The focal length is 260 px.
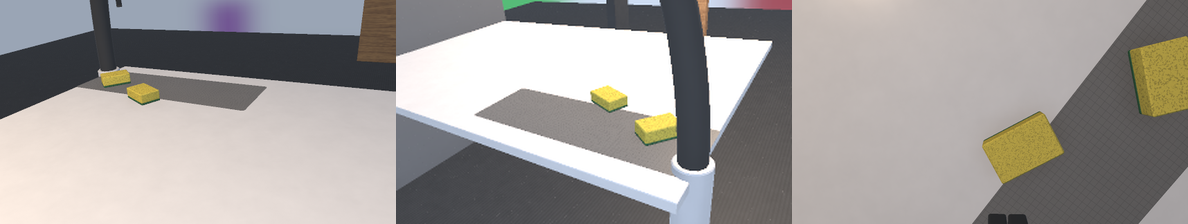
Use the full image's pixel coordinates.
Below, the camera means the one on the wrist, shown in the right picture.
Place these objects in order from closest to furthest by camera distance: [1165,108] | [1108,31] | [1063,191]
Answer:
[1165,108] → [1108,31] → [1063,191]

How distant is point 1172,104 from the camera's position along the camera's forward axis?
37.6 cm

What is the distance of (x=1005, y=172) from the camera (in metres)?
0.397

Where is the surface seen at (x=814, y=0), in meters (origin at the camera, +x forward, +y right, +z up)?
(0.411, -0.273, 0.174)

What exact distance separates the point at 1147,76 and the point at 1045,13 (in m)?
0.173

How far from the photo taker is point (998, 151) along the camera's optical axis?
15.49 inches

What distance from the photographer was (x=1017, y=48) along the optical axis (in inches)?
16.20

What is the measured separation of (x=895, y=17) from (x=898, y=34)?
2.6 cm

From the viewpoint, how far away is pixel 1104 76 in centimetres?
41.3

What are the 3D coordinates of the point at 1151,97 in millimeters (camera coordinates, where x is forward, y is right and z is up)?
(376, 230, 21)

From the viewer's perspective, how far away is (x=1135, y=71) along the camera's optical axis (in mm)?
399

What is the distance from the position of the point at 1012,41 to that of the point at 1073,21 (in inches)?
3.91

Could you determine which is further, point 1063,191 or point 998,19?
point 1063,191

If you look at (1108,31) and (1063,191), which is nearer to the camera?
(1108,31)

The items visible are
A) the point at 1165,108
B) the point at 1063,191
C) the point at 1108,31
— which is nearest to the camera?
the point at 1165,108

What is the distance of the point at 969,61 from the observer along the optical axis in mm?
416

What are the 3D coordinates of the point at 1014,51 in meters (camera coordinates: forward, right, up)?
(0.412, 0.037, 0.095)

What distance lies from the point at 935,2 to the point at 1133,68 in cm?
31.8

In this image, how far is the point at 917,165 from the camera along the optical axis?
0.436 m

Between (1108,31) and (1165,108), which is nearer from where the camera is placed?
(1165,108)

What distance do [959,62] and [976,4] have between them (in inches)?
3.62

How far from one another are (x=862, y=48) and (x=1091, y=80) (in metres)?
0.364

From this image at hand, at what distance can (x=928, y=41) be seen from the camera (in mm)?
414
